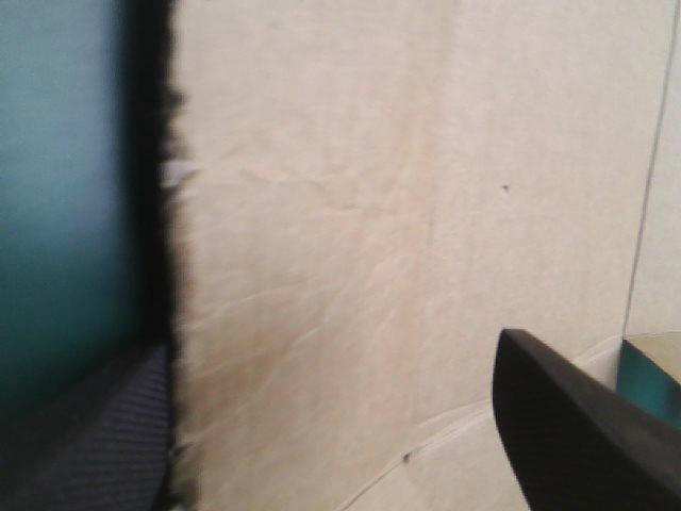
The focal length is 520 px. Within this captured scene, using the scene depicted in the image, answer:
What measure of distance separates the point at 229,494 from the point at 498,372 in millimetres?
75

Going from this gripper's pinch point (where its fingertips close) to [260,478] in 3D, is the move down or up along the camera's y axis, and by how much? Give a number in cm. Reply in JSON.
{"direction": "down", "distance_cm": 3.5}

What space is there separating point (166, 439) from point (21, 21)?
84 mm

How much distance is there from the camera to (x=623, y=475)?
0.233 feet

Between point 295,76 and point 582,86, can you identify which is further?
point 582,86

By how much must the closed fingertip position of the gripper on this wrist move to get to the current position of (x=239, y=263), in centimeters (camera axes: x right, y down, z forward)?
(-2.5, -2.3, 0.6)

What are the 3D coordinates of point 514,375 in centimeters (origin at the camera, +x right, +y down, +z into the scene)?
(3.6, 3.0, 10.8)

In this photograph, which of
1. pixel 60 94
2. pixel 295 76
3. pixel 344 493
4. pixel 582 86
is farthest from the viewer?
pixel 582 86

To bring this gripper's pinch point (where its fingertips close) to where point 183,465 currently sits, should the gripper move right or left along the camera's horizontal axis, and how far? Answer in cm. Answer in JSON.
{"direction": "left", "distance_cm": 3.7}

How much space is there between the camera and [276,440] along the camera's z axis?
0.468 feet

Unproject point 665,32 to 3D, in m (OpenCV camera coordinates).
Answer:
(0.158, -0.094, 0.255)

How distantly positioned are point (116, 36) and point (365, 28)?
65 mm

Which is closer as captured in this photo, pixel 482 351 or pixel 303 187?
pixel 303 187

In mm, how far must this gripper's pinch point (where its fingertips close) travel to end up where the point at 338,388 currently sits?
39

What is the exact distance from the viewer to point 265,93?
12.2 cm

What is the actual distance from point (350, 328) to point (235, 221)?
0.052 m

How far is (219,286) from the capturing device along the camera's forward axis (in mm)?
123

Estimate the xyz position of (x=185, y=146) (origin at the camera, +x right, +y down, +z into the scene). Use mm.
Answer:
(-32, -18, 112)

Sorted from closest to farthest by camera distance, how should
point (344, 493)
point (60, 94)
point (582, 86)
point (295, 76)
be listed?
point (60, 94), point (295, 76), point (344, 493), point (582, 86)

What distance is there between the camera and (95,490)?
3.20 inches

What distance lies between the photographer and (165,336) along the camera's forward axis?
0.112 m

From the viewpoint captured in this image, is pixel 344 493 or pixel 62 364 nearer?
pixel 62 364

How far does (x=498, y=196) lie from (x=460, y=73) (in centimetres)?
5.0

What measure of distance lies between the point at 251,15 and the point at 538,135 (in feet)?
0.425

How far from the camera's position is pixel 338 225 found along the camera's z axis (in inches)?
5.68

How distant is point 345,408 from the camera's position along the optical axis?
15.9 centimetres

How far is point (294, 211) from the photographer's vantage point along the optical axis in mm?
133
